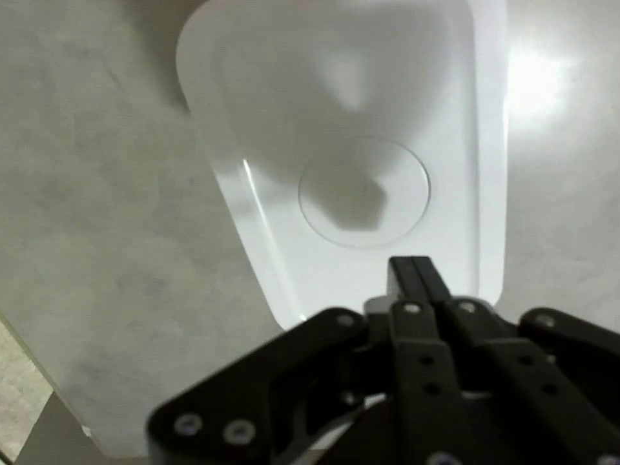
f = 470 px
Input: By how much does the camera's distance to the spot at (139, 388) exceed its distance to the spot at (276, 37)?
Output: Around 16 inches, I think.
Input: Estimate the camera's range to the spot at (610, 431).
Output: Looks like 3 inches.
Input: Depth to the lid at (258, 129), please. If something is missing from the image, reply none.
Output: Depth: 7 inches.
